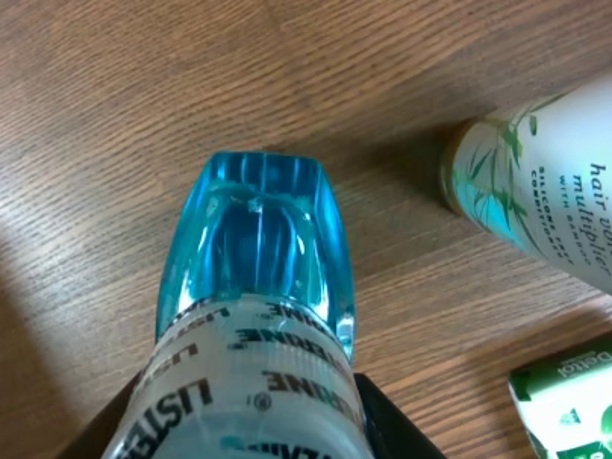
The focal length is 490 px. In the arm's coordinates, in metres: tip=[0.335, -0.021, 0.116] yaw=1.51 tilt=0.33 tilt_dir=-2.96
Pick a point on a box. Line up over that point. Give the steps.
Box: pixel (594, 394)
Going straight down, the gripper lands at: (286, 257)
Offset right in the image: about 0.122 m
Offset up in the image: about -0.046 m
Image right, in the arm's axes = (cos(yaw), sin(yaw)) = (cos(1.51), sin(1.51)) = (0.061, 0.998)
Image up, in the arm's axes = (-sin(yaw), cos(yaw)) = (-0.998, 0.061)
Move = offset right * image right + offset up * image up = 0.122 * (0.061, 0.998) + (-0.046) * (-0.998, 0.061) = (0.053, 0.119) m
Target = tip + move = (0.335, -0.021) + (0.053, 0.119) = (0.388, 0.098) m
Length of the move = sqrt(0.053^2 + 0.119^2) = 0.130 m
Lined up before the move (within 0.02 m)? 0.130 >= 0.02, so no
